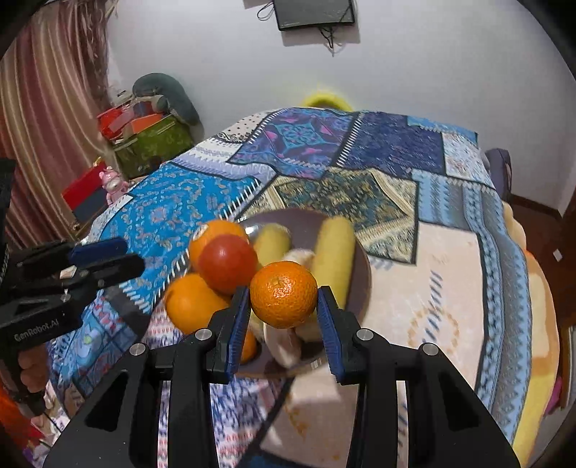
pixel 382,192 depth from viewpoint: 12.5 inches.
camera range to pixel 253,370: 6.0 inches.
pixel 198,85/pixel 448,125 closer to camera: Pixel 448,125.
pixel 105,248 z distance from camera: 5.5 inches.
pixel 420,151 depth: 14.0 inches.
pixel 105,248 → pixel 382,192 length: 13.9 inches.
